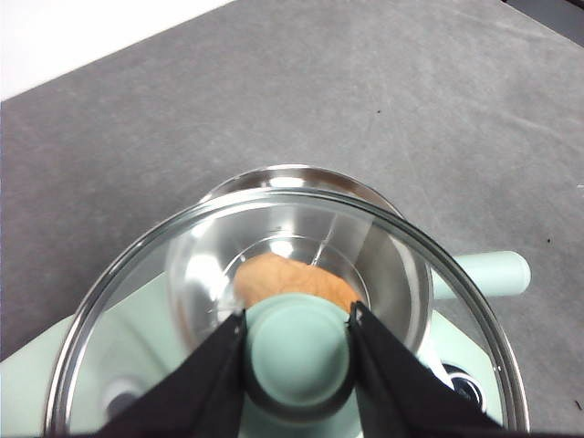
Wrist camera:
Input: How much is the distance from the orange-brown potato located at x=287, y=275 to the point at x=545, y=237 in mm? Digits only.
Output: 376
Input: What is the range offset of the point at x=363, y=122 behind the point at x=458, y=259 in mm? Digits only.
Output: 224
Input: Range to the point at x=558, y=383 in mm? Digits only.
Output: 368
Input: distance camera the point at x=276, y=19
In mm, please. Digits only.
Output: 606
